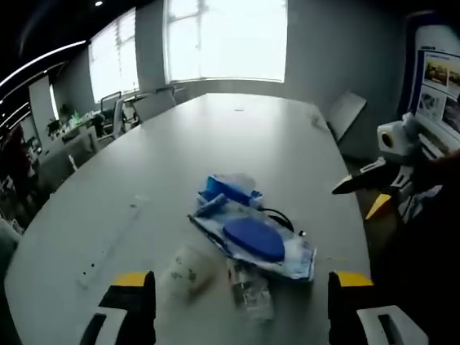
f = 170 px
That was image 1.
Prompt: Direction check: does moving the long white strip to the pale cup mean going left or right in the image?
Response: right

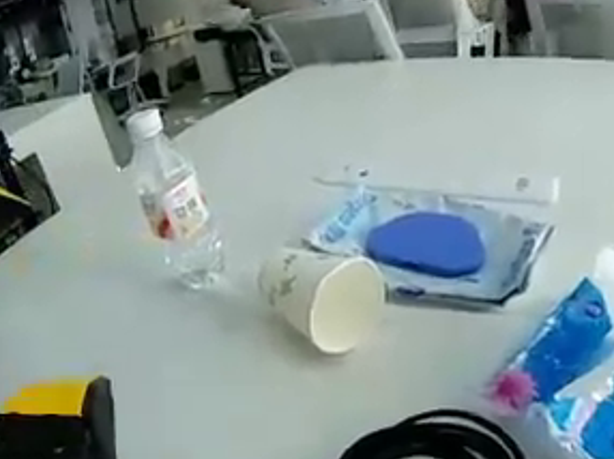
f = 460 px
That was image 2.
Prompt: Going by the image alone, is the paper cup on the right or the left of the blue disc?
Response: left

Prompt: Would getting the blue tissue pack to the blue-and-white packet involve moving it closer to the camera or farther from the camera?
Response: farther

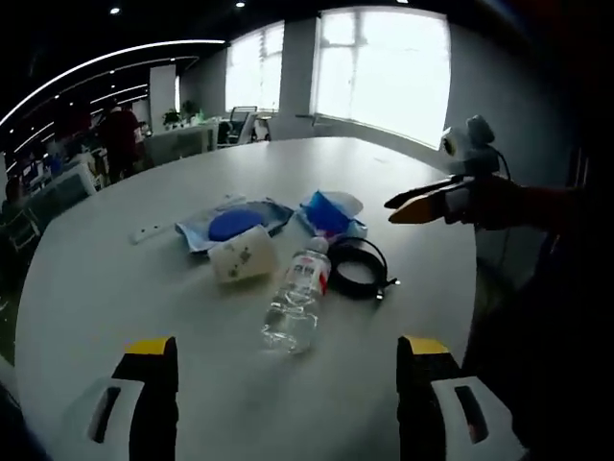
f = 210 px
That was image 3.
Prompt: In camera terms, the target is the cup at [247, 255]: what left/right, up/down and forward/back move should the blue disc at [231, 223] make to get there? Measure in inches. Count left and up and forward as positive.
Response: (-2.2, -2.1, -3.8)

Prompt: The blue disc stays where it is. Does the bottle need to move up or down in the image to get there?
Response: up

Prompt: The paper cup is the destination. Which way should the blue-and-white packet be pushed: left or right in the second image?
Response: left

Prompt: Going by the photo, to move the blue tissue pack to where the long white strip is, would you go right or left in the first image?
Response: left

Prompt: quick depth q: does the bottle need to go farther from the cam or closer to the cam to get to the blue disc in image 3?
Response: farther

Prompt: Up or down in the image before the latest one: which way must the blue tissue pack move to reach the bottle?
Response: up

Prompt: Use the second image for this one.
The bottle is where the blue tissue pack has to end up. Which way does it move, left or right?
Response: left

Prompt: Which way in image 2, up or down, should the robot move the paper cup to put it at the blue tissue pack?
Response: down

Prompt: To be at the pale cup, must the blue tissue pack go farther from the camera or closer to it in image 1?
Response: closer

